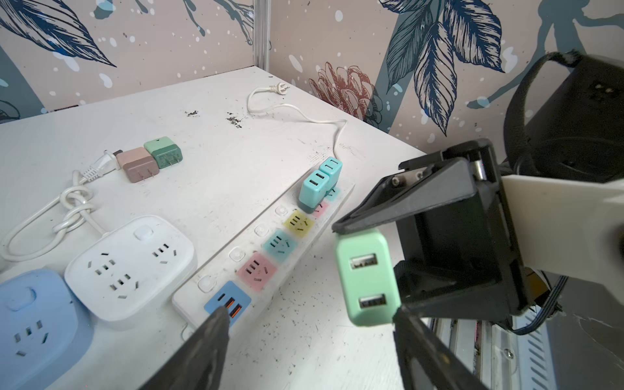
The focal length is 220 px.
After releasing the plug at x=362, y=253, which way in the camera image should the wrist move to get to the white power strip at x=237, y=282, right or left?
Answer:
left
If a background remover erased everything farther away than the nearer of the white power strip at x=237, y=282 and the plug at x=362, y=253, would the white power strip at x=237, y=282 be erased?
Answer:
yes
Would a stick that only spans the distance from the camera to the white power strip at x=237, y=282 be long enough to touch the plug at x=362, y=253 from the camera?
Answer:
yes
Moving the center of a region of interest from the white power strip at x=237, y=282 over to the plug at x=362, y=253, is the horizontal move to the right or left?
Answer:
right
